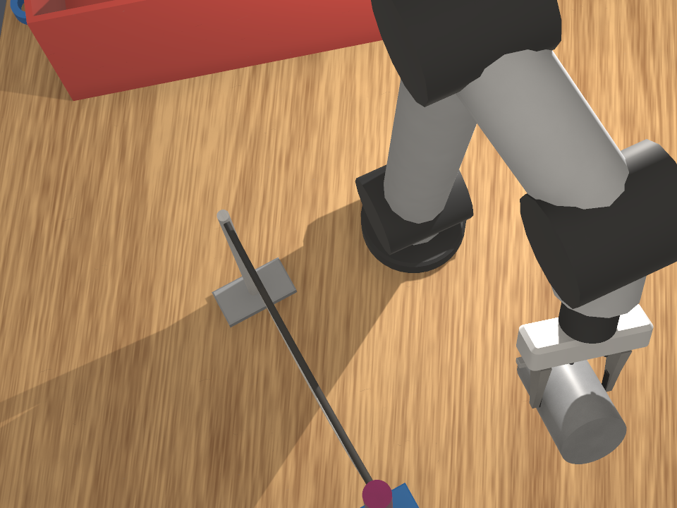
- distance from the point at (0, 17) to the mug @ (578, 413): 176 cm
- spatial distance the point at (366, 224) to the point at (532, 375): 49 cm
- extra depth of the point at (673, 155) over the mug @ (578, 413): 51 cm
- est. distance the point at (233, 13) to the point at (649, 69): 57 cm
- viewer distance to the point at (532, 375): 113 cm
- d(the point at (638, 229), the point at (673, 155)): 70 cm
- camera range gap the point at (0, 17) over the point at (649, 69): 82 cm
